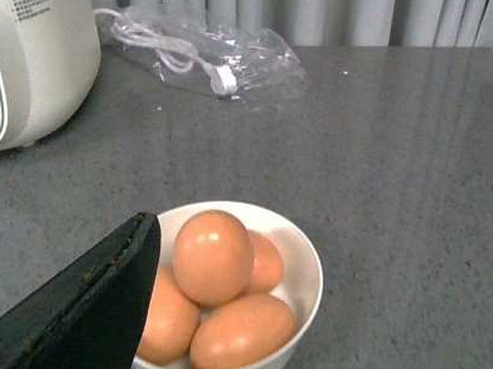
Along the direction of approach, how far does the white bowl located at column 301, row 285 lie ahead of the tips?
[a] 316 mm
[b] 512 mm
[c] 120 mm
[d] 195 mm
[c] 120 mm
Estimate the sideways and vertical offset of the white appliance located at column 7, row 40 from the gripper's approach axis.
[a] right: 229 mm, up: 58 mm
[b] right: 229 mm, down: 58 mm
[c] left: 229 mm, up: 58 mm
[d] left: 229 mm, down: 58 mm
[d] left: 229 mm, down: 58 mm
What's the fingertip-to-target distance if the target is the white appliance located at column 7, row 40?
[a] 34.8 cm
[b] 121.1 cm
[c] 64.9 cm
[a] 34.8 cm
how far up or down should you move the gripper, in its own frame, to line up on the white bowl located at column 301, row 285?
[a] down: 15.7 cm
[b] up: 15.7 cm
[a] down: 15.7 cm
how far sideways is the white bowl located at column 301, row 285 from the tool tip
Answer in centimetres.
left: 1.3 cm
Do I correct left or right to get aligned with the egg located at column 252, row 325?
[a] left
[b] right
[a] left
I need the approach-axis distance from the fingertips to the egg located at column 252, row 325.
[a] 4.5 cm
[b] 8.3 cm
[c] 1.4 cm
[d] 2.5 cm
[b] 8.3 cm
